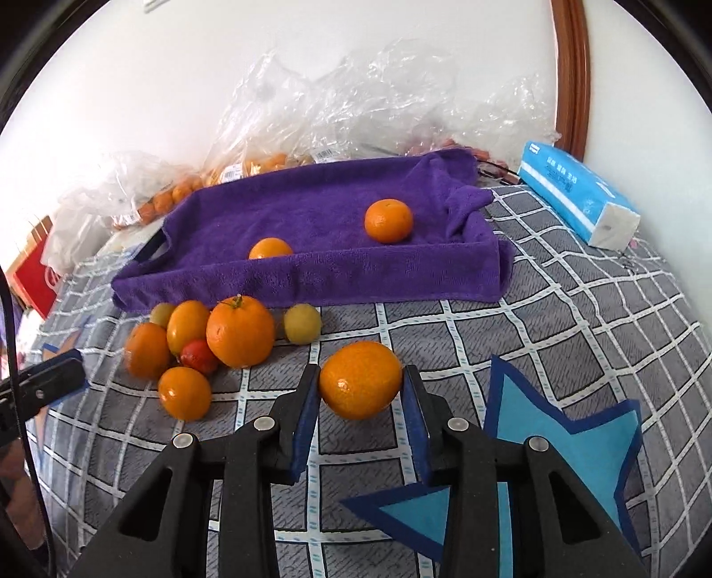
If I'm looking through this camera, how far away is the point at 131,270 (millimeters)? Return JSON. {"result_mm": 189}
If I'm looking through this camera, how far away is the point at 268,117 (millimeters)? Return JSON. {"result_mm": 344}
If I'm looking through this camera, how far away is the point at 232,135 (millimeters)? Return JSON. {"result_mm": 351}
If I'm looking through this camera, how far away is the point at 188,358 (millimeters)? Return JSON. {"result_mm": 138}
